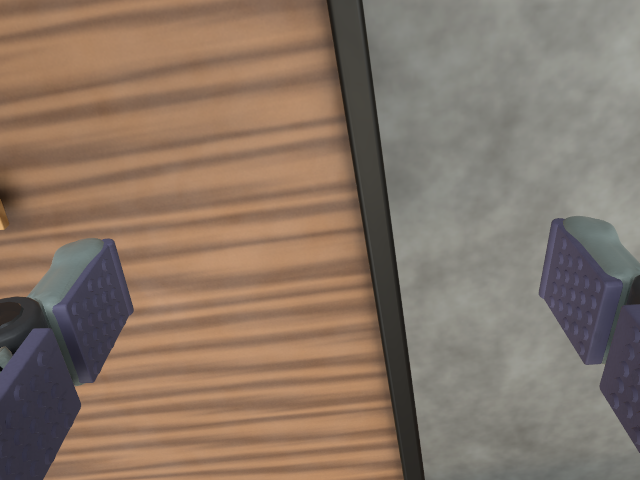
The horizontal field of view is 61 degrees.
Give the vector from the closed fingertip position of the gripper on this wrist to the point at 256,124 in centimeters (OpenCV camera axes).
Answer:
(-4.4, -8.0, 21.0)

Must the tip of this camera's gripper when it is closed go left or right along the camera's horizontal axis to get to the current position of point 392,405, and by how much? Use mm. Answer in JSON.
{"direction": "right", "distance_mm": 58}

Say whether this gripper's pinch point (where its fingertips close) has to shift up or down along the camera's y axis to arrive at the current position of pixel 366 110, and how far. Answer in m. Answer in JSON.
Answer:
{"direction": "up", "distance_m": 0.085}

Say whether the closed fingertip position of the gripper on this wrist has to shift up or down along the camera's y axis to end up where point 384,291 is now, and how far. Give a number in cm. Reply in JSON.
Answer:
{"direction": "down", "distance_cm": 3.2}

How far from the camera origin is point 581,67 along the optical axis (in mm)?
1151

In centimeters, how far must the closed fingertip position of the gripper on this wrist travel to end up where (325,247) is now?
25.7

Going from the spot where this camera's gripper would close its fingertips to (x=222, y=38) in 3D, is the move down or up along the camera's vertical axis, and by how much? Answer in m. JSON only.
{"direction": "up", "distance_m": 0.125}

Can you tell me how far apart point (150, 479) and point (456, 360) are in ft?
3.886

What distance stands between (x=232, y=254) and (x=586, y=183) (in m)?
1.133

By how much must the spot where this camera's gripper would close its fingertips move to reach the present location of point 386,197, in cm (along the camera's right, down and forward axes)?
(4.1, -3.4, 22.4)

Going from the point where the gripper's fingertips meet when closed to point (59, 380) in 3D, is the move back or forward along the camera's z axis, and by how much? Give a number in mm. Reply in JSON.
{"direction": "back", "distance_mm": 32}

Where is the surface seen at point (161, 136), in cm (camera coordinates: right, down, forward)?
(-10.3, -6.7, 35.4)

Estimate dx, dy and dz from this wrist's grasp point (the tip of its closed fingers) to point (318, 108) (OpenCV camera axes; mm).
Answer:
(-4, -89, 205)

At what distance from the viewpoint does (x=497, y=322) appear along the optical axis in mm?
1500

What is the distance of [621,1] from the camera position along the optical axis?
1.086 m

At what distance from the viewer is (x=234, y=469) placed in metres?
0.524

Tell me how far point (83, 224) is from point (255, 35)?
0.182 meters

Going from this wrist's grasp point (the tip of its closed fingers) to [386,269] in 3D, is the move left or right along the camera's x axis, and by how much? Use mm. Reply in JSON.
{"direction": "right", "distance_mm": 45}

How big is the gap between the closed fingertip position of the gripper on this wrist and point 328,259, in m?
0.262

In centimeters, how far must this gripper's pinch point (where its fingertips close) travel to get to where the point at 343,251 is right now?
25.9
